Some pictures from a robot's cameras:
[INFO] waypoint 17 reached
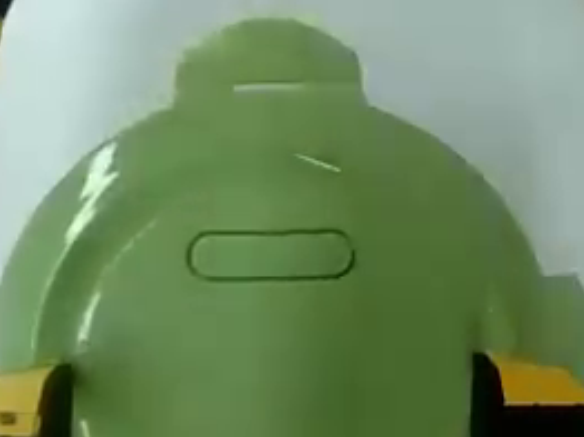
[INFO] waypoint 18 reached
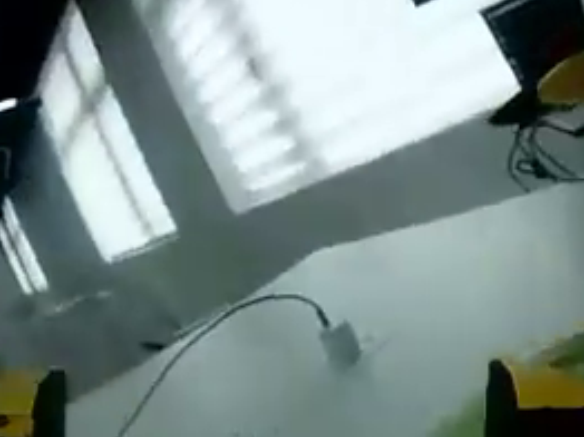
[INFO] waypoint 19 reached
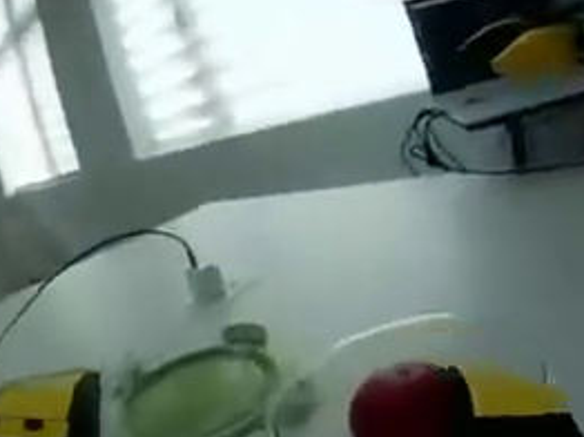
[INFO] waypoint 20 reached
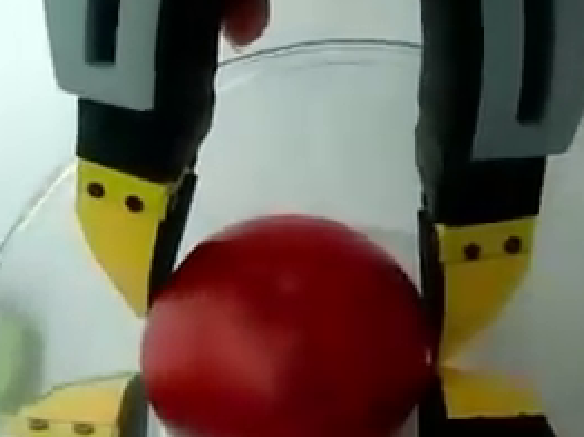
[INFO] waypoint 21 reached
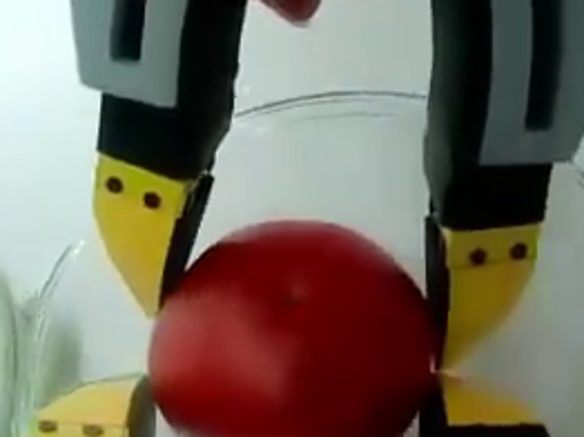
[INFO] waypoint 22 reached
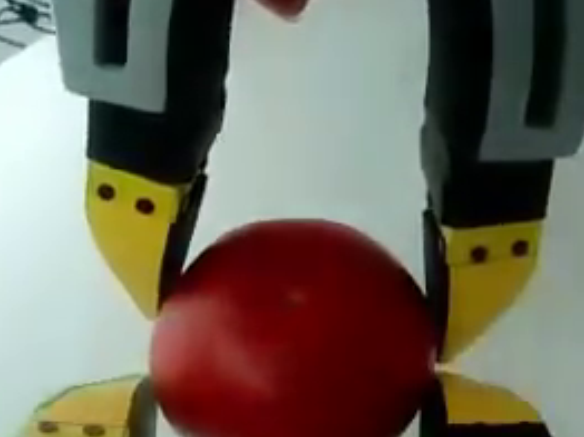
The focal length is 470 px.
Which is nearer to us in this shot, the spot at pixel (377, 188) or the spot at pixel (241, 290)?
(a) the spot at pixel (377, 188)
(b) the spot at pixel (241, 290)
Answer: (b) the spot at pixel (241, 290)
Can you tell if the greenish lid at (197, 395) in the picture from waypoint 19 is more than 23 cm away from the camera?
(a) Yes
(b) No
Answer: (a) Yes
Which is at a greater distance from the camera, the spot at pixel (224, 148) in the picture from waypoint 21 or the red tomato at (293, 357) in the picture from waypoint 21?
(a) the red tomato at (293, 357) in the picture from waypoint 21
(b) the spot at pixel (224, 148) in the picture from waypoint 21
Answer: (b) the spot at pixel (224, 148) in the picture from waypoint 21
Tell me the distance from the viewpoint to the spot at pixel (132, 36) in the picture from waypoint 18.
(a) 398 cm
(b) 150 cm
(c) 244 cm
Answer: (c) 244 cm
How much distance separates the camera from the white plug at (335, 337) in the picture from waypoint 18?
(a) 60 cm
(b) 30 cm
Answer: (a) 60 cm
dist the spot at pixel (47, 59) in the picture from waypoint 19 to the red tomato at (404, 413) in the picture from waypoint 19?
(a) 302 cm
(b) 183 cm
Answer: (a) 302 cm
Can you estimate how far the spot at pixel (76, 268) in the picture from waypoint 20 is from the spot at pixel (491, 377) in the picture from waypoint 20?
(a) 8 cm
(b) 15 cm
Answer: (b) 15 cm
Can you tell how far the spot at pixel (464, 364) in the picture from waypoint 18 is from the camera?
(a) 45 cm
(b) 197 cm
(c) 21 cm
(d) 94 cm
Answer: (a) 45 cm
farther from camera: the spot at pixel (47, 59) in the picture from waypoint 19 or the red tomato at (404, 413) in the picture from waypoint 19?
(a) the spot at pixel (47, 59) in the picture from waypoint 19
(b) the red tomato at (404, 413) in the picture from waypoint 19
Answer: (a) the spot at pixel (47, 59) in the picture from waypoint 19
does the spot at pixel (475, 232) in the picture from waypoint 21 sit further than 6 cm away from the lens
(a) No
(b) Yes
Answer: (b) Yes
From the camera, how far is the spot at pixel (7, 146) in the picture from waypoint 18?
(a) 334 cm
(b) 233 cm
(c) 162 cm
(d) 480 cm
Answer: (d) 480 cm
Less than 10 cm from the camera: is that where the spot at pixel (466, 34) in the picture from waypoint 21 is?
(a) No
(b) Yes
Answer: (b) Yes
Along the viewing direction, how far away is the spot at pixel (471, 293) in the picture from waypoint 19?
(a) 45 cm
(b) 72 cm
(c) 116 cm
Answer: (a) 45 cm
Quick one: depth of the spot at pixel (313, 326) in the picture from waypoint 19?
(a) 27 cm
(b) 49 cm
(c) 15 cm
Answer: (b) 49 cm
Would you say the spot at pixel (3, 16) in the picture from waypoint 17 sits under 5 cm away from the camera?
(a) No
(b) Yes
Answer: (a) No
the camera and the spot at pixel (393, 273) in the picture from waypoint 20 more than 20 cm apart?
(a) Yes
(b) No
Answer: (b) No
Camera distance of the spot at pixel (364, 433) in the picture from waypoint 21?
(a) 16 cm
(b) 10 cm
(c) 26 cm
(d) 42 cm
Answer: (b) 10 cm
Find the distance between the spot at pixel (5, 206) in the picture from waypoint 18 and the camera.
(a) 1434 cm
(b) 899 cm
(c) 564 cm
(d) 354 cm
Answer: (c) 564 cm
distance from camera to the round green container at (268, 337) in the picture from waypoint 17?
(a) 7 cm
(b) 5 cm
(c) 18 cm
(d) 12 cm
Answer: (d) 12 cm
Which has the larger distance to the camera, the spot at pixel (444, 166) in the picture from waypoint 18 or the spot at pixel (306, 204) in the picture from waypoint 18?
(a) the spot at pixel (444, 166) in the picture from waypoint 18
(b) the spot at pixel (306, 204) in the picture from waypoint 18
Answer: (b) the spot at pixel (306, 204) in the picture from waypoint 18
